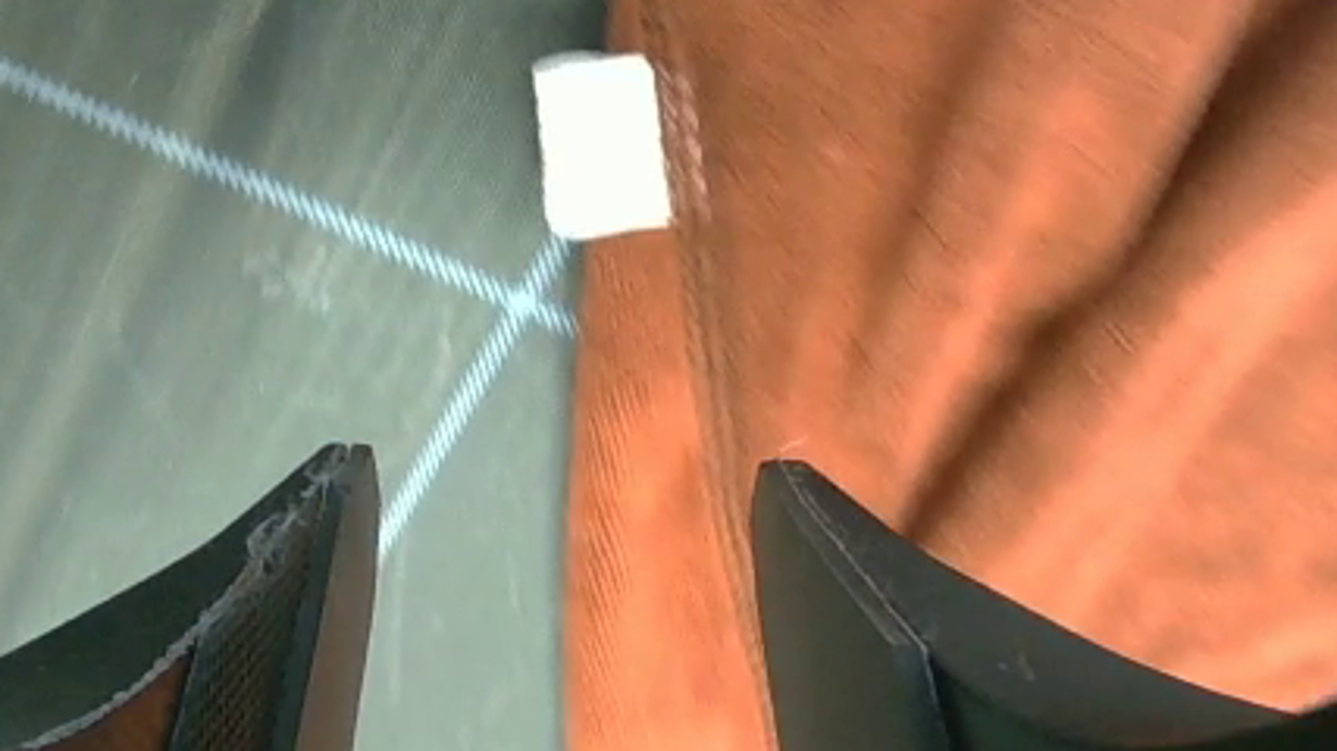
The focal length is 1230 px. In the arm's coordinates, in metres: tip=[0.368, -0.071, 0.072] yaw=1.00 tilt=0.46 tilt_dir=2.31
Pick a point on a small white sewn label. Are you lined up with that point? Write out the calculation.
Small white sewn label: at (605, 189)
Where the gripper would land: (522, 306)
Offset right in the image ≈ 0.011 m
Offset up in the image ≈ 0.024 m
Image right, in the arm's axes = (cos(yaw), sin(yaw)) = (cos(1.00), sin(1.00)) = (0.540, 0.841)
Image up, in the arm's axes = (-sin(yaw), cos(yaw)) = (-0.841, 0.540)
Move = offset right × image right + offset up × image up = 0.011 × (0.540, 0.841) + 0.024 × (-0.841, 0.540) = (-0.014, 0.022) m
Target = tip + move = (0.368, -0.071) + (-0.014, 0.022) = (0.354, -0.049) m
Distance to move = √((-0.014)² + 0.022²) = 0.026 m
Lined up (within 0.02 m)? 0.026 ≥ 0.02, so no
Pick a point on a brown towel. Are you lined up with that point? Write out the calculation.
Brown towel: at (1135, 167)
Where the gripper would land: (522, 306)
Offset right in the image ≈ 0.090 m
Offset up in the image ≈ 0.026 m
Image right, in the arm's axes = (cos(yaw), sin(yaw)) = (cos(1.00), sin(1.00)) = (0.540, 0.841)
Image up, in the arm's axes = (-sin(yaw), cos(yaw)) = (-0.841, 0.540)
Move = offset right × image right + offset up × image up = 0.090 × (0.540, 0.841) + 0.026 × (-0.841, 0.540) = (0.027, 0.090) m
Target = tip + move = (0.368, -0.071) + (0.027, 0.090) = (0.395, 0.019) m
Distance to move = √(0.027² + 0.090²) = 0.094 m
Lined up (within 0.02 m)? 0.094 ≥ 0.02, so no
